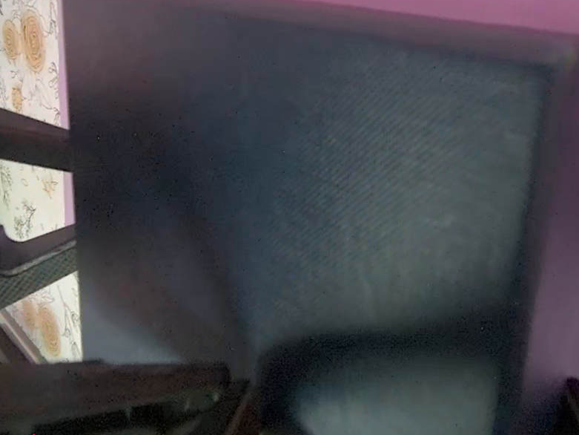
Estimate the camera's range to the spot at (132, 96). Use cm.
Estimated at 11.8cm.
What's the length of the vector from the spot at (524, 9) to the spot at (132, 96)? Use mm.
Roughly 98mm.
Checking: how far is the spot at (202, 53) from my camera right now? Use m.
Approximately 0.095m.
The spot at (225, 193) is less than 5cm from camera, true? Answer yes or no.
No.
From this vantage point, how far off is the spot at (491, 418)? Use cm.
The camera is 6.8cm from the spot at (491, 418).
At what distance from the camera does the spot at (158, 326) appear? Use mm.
The camera is 134mm from the spot at (158, 326).
